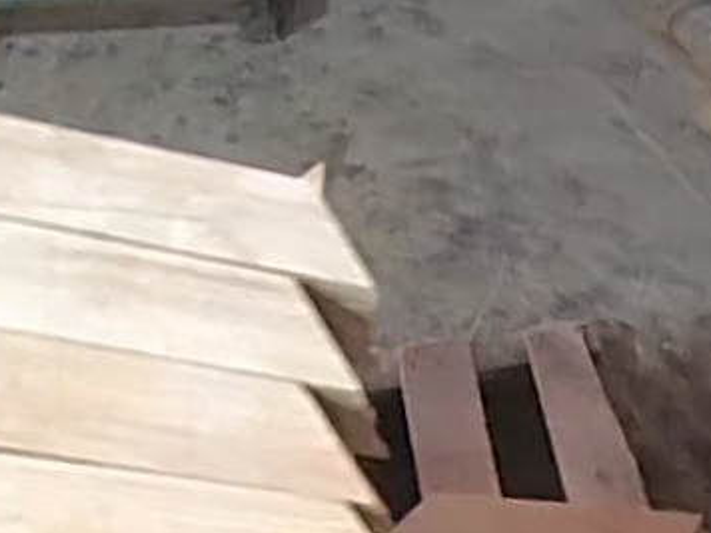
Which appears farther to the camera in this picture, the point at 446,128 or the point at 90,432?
the point at 446,128

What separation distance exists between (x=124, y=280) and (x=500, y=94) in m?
0.913

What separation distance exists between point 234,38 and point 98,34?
16.7 centimetres

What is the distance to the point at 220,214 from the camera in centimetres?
63.1

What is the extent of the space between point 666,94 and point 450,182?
0.285m

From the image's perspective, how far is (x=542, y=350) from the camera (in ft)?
3.984

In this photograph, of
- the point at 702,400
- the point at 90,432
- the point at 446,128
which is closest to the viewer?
the point at 90,432

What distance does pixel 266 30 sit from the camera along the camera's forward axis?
57.85 inches

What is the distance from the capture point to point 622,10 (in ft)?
4.918

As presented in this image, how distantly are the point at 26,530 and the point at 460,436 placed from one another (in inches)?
26.52

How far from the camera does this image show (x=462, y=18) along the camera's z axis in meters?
1.501

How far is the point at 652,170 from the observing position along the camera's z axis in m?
1.424

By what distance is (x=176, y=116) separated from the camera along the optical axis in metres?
1.404

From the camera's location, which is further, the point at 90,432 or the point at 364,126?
the point at 364,126

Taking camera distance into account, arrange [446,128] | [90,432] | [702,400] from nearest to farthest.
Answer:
[90,432] → [702,400] → [446,128]

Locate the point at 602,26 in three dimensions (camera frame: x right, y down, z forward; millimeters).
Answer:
(306, -297, 1488)

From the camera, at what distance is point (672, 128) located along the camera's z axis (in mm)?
1440

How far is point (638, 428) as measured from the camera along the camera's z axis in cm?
129.2

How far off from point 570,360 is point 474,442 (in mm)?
128

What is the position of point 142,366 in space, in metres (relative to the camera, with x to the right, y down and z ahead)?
(-0.105, 0.049, 0.602)

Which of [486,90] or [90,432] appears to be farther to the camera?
[486,90]

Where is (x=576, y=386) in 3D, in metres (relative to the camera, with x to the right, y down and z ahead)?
(0.214, 0.116, 1.179)

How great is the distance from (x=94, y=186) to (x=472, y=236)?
0.795 m
